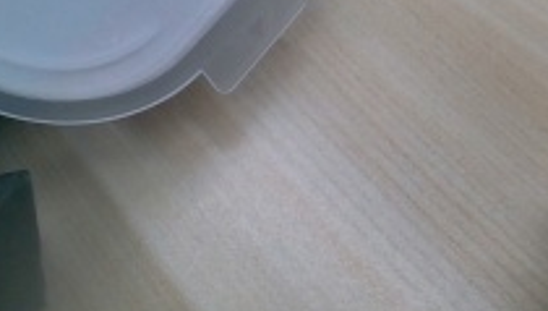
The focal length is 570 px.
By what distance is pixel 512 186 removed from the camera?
10.6 cm

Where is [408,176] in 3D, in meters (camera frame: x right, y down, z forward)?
(0.025, 0.004, 0.107)

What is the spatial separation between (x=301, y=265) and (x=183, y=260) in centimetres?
2.1

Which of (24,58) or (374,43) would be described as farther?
(374,43)

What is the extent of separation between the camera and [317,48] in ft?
0.394

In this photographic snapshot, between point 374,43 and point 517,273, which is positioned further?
point 374,43

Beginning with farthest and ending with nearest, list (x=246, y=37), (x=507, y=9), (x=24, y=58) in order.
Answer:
1. (x=507, y=9)
2. (x=246, y=37)
3. (x=24, y=58)

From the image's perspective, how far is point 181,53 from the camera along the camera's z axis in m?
0.093

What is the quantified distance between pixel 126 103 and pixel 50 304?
0.123ft

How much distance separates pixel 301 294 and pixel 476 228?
3.4 centimetres

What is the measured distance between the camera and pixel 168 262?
100 millimetres

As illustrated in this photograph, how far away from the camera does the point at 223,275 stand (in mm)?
99

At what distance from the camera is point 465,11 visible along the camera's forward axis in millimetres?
125

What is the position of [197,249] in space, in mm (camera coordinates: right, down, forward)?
(-14, 17, 101)

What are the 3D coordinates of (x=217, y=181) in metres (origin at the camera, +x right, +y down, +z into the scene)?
(-0.011, 0.005, 0.107)

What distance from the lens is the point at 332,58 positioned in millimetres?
119

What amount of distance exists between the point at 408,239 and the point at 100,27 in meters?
0.063

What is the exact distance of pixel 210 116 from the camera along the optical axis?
113mm

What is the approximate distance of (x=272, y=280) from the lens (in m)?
0.098

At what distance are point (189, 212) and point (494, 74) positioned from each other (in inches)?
2.68

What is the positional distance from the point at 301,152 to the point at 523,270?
4.4 centimetres

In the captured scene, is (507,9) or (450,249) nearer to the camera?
(450,249)

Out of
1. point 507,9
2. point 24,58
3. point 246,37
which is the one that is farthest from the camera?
point 507,9
